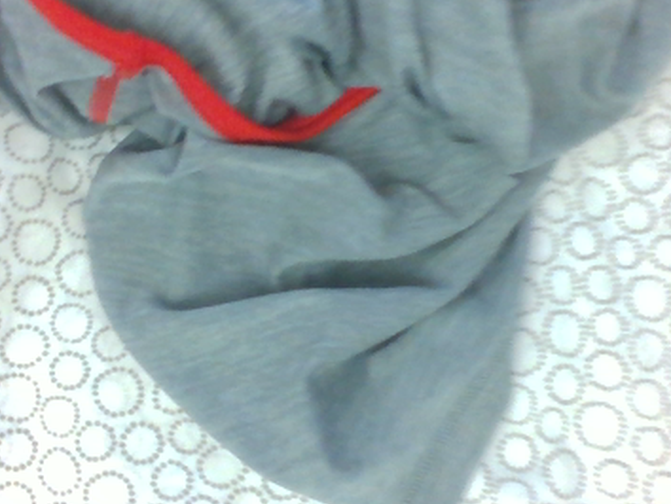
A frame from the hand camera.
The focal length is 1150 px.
What's the 3D distance the clothes at (326, 122) to the spot at (510, 252)? Answer in a sentence. The clothes at (326, 122) and the spot at (510, 252) sit about 8.7 centimetres from each other.
Taking depth into account, what's the distance between the spot at (378, 489) and the spot at (544, 74)? Answer in a sentence. The distance from the spot at (378, 489) to the spot at (544, 74) is 16.9 centimetres.
Please estimate how far the spot at (249, 186) lies from the spot at (260, 345). Answer in a sentence. The vector from the spot at (249, 186) to the spot at (260, 345) has a length of 5.8 centimetres.
From this vantage point, how far off is the clothes at (326, 122)? Answer in a sentence. The estimated depth of the clothes at (326, 122) from the camera is 43.5 centimetres.
Is the camera more than 25 centimetres away from the spot at (260, 345)? Yes or no? Yes.
Give an estimate of the distance between the spot at (670, 383) and the spot at (514, 50). Answer in a sentence. A straight line from the spot at (670, 383) to the spot at (514, 50) would be 14.8 centimetres long.
Camera distance of the spot at (510, 252)? Answer in a sentence. As far as I can tell, the spot at (510, 252) is 44.4 centimetres from the camera.
What's the distance to the spot at (670, 383) from the camera position? Answer in a sentence. Relative to the camera, the spot at (670, 383) sits at a depth of 45.4 centimetres.
